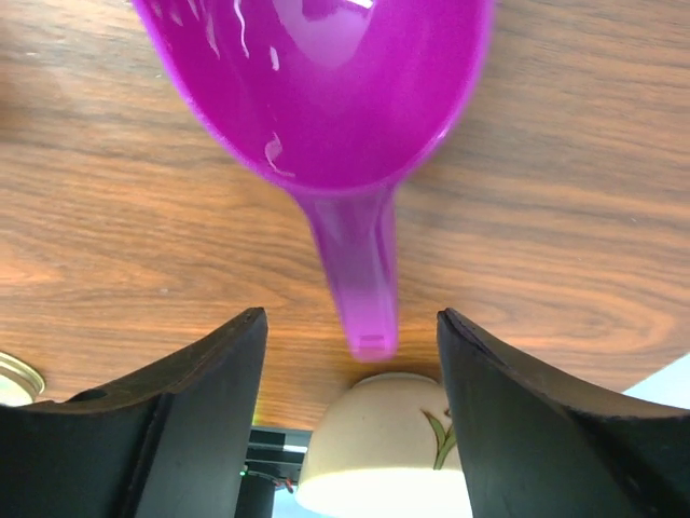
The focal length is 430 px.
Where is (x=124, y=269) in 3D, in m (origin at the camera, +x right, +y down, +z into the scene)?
(-0.100, 0.001, 0.184)

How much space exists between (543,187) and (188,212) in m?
0.130

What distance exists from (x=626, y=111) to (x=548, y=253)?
2.50 inches

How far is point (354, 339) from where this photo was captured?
0.222 m

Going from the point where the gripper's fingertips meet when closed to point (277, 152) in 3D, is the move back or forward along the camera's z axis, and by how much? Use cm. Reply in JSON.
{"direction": "back", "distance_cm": 2.4}

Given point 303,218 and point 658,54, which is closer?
point 658,54

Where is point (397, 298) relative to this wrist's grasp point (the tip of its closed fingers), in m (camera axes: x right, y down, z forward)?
(0.022, -0.003, 0.049)

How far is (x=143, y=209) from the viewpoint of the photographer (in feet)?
0.516

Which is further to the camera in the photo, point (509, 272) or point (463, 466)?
point (509, 272)

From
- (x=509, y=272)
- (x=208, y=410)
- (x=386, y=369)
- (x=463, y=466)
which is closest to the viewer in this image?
(x=208, y=410)

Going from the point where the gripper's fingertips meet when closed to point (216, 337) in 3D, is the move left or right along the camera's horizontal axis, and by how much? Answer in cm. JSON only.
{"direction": "left", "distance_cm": 3.6}

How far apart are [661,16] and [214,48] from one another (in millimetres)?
114

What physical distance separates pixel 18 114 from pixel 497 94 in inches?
5.68

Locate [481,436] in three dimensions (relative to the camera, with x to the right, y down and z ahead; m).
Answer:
(0.030, 0.040, 0.099)

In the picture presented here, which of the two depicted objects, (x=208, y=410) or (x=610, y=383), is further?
(x=610, y=383)

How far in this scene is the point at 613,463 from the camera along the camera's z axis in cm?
5.3

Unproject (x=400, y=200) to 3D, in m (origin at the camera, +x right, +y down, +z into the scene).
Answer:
(0.017, -0.024, 0.153)

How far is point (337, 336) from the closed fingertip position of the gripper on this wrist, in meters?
0.079

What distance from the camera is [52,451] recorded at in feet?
0.164

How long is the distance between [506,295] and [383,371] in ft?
0.309

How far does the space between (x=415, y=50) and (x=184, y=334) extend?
0.182 m

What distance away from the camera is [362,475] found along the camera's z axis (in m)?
0.199

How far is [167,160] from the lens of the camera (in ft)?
0.460

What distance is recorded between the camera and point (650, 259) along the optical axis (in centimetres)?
17.8

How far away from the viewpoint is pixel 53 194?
152 millimetres

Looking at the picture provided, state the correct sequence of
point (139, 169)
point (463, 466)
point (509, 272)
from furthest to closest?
point (509, 272) → point (139, 169) → point (463, 466)

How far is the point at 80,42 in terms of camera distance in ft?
0.368
